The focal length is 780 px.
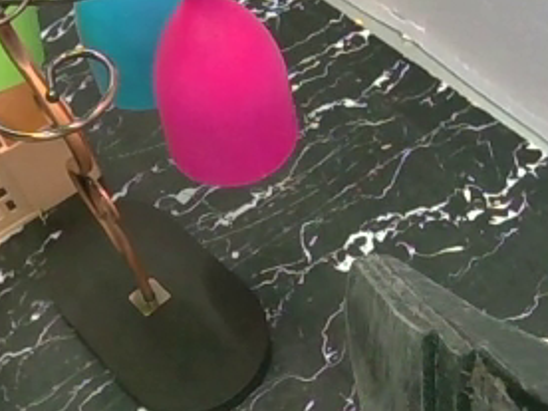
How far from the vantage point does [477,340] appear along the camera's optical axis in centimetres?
10.0

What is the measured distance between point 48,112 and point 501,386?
0.364 metres

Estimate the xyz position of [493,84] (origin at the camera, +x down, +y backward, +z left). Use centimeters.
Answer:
(-10.8, -71.5, -19.4)

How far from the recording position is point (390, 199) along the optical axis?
0.661 m

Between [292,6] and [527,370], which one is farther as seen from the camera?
[292,6]

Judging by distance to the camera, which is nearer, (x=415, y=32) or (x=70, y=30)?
(x=415, y=32)

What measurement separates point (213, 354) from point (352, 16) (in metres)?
0.396

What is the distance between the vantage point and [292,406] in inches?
22.23

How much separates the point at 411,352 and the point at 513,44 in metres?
0.607

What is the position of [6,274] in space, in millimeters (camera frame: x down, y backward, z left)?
(60, -662, 232)

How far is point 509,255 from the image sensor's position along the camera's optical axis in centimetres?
61.8

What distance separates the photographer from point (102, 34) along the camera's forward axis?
0.468 m

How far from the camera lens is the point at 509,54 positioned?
68.7 centimetres

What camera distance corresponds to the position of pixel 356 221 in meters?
0.653

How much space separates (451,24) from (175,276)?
34.3 cm

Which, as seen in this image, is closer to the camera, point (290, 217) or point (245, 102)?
point (245, 102)

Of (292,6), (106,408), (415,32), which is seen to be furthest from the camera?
(292,6)

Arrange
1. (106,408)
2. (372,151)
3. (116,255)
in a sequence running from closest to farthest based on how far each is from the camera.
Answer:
(106,408), (116,255), (372,151)

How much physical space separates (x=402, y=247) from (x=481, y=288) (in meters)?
0.068

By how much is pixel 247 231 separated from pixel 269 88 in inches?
9.63

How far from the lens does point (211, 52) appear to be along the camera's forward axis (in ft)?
1.337

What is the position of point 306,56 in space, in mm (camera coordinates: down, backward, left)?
(-148, -776, -31)

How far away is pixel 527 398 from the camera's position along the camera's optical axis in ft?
0.272
